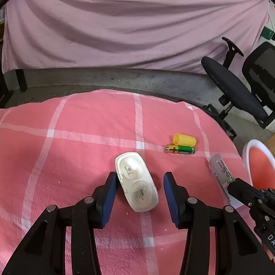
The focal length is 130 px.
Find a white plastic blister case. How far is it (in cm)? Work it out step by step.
Pixel: (136, 184)
Edge pixels: (122, 187), (151, 176)
Apparent span = sqrt((151 - 122)^2 + (187 - 176)^2) = 31 px
True span ≈ 2.8 cm
Depth = focal length * true span / apparent span = 130 * 2.8 / 31 = 11.7 cm
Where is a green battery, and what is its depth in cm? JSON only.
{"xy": [180, 149], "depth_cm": 15.1}
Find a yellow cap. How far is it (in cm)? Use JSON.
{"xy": [184, 139], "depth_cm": 15.7}
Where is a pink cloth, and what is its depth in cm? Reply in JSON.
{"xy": [128, 31], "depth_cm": 54.1}
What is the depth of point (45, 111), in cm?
13.3
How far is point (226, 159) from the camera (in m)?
0.172
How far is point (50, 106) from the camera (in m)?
0.139
